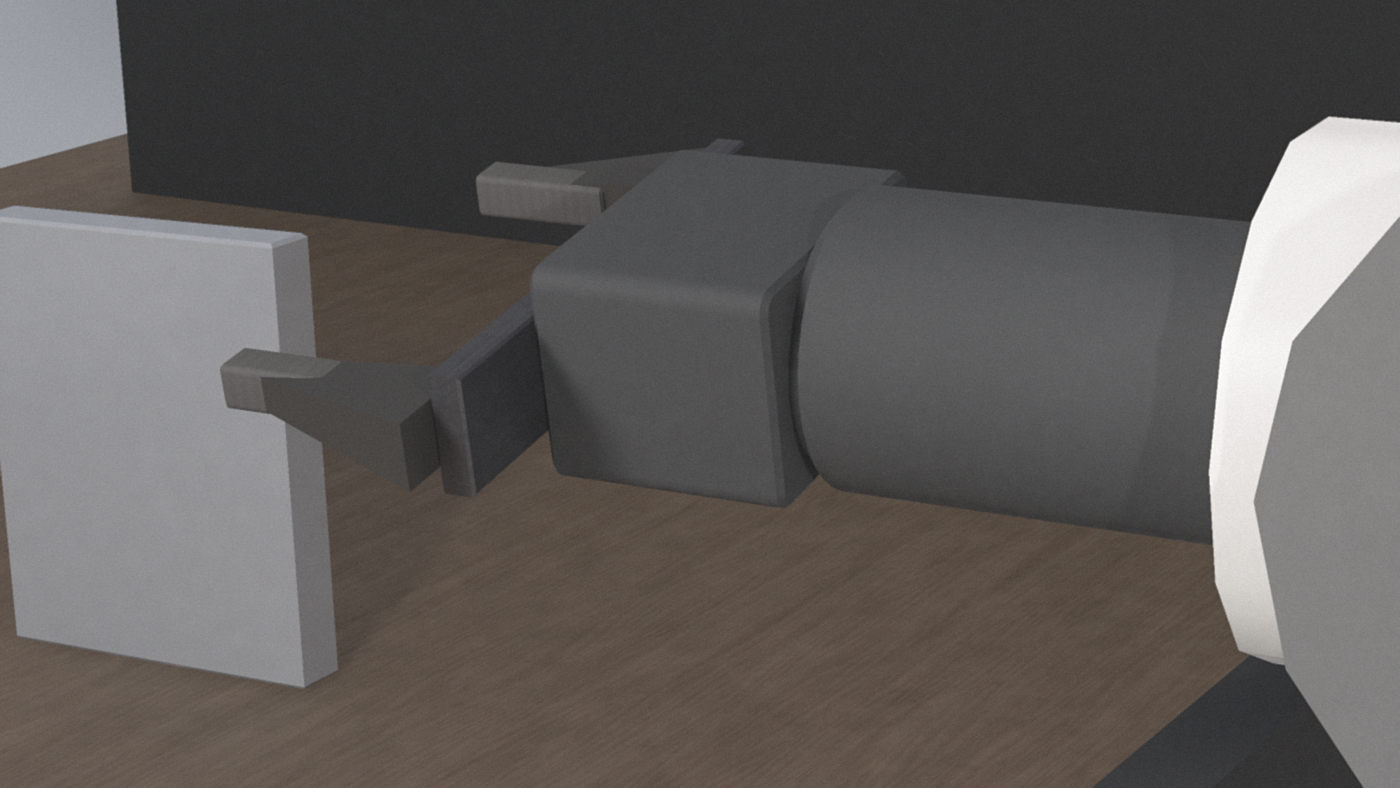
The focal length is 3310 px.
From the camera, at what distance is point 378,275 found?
4917 mm

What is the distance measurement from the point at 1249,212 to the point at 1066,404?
12.874 ft

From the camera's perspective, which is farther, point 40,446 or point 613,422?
point 40,446

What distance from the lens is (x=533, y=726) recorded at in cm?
307.7

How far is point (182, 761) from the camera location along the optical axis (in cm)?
302.4

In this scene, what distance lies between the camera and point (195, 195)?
550.8 cm

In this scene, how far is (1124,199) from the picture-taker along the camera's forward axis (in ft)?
14.611

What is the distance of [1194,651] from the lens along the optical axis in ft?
10.517

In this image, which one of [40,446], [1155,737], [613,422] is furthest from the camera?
[40,446]

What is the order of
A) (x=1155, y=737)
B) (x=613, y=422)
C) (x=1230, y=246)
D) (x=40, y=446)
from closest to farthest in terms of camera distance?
(x=1230, y=246), (x=613, y=422), (x=1155, y=737), (x=40, y=446)

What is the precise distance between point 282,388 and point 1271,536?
0.537 ft

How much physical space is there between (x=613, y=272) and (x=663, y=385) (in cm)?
1.9

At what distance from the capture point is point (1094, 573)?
344.7 cm

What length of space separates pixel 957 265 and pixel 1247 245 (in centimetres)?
5.2

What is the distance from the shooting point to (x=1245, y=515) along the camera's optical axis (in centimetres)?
46.1

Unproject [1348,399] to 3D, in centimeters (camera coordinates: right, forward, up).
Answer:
(8.6, 43.7, -0.1)

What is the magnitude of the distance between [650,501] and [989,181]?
1026 millimetres

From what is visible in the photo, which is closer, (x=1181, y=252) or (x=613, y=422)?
(x=1181, y=252)

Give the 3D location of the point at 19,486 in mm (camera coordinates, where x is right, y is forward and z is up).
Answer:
(-682, 3320, -93)

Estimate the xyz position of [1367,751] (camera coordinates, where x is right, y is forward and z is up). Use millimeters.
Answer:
(90, 448, -48)

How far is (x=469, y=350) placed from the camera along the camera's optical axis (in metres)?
0.513

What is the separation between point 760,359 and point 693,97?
14.308 feet
